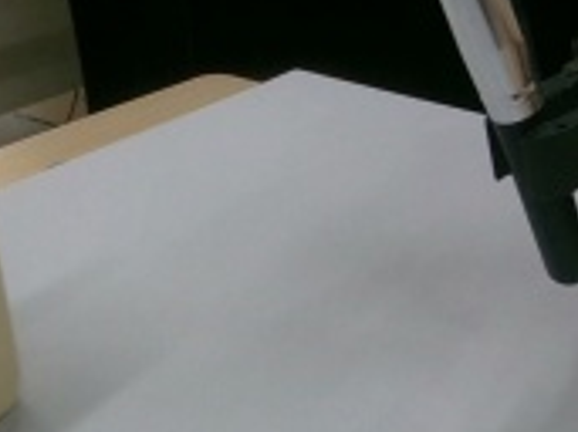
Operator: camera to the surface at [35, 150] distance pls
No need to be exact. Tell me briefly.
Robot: About 56 centimetres from the camera.
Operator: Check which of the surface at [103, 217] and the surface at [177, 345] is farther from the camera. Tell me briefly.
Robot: That would be the surface at [103, 217].
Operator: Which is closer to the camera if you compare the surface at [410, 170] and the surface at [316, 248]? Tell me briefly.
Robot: That would be the surface at [316, 248].
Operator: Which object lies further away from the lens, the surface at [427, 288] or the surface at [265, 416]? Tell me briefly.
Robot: I think the surface at [427, 288].
